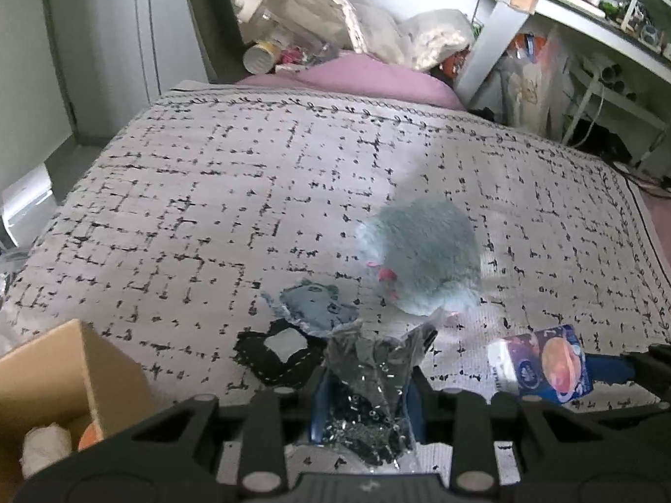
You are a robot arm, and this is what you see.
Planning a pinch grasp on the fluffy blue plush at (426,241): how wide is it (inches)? 2.8
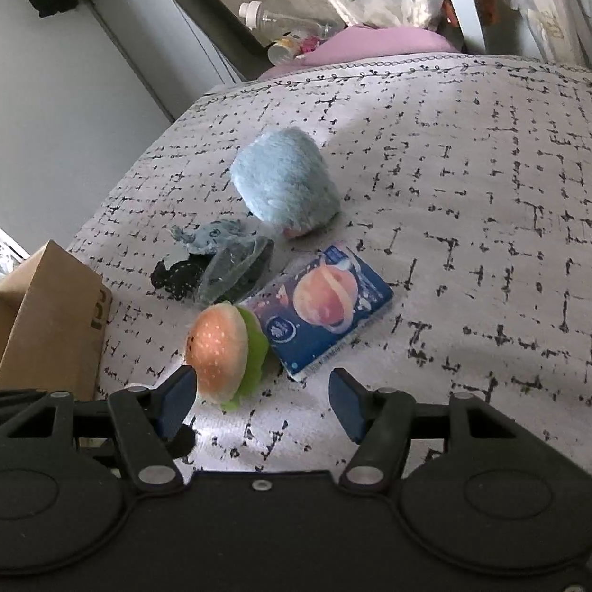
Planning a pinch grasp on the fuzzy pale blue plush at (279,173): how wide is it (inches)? 2.6
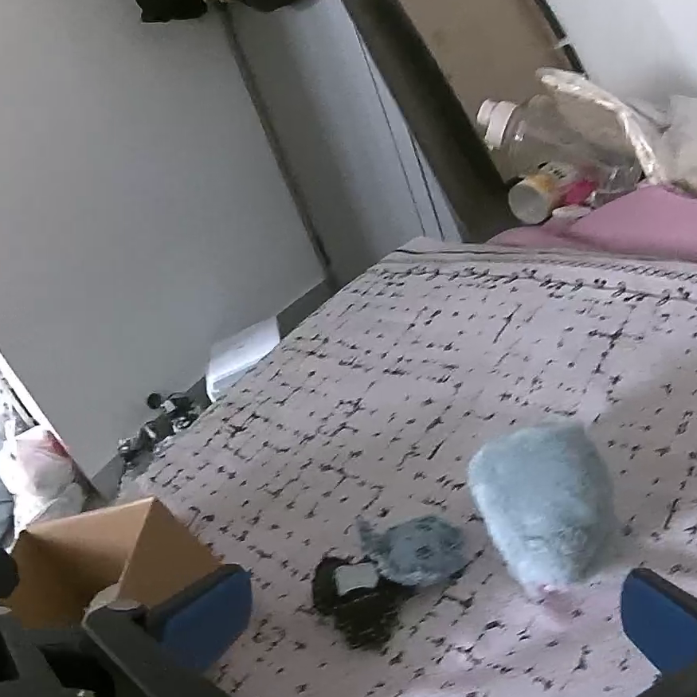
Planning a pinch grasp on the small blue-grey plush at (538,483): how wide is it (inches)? 2.7
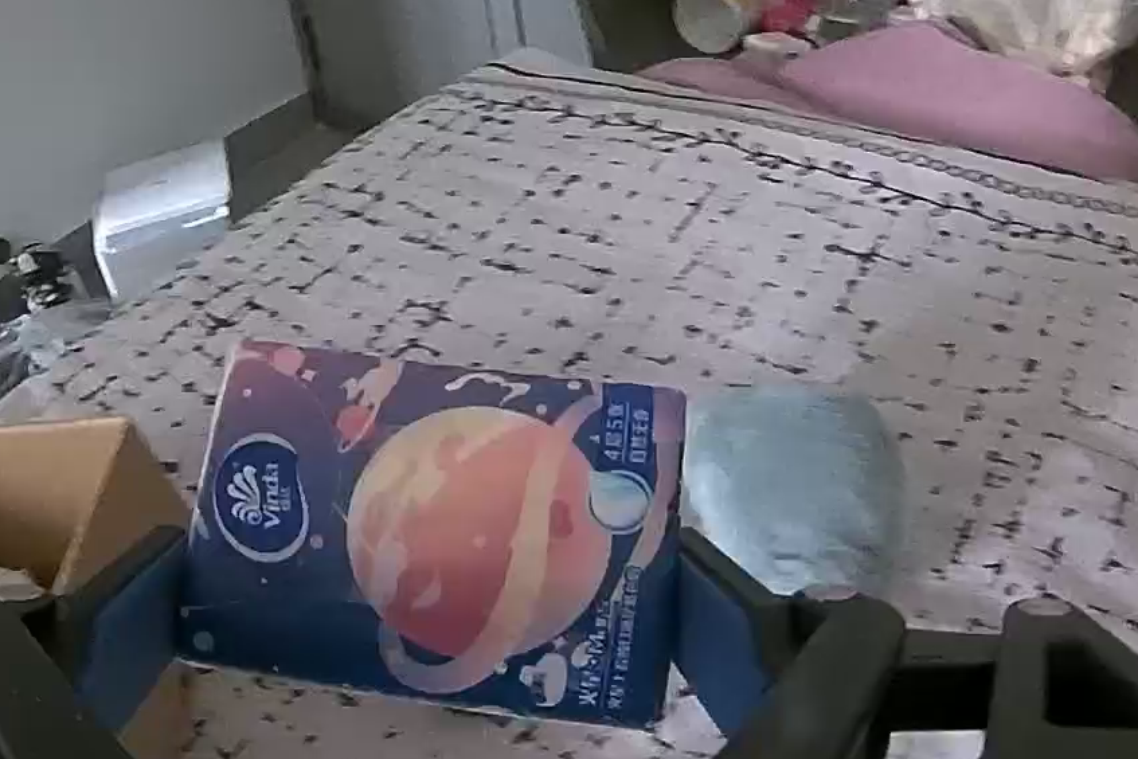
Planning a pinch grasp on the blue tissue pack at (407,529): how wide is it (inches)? 1.8
